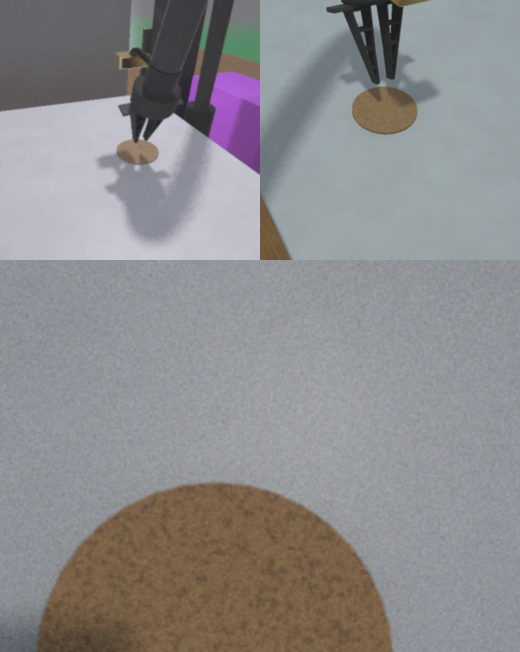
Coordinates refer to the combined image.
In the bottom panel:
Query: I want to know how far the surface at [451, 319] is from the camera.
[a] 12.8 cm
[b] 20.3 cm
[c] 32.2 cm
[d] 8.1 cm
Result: [b] 20.3 cm
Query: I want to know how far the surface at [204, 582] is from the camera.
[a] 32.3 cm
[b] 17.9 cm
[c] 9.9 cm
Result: [b] 17.9 cm
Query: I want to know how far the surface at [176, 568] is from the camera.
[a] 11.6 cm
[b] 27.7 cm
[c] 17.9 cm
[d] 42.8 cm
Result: [c] 17.9 cm
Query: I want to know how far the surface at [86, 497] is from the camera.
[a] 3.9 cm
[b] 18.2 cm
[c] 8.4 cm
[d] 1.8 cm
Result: [b] 18.2 cm
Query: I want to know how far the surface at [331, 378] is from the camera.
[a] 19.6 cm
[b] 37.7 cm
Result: [a] 19.6 cm
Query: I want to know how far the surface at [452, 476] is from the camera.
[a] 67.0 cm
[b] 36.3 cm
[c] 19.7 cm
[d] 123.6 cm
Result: [c] 19.7 cm
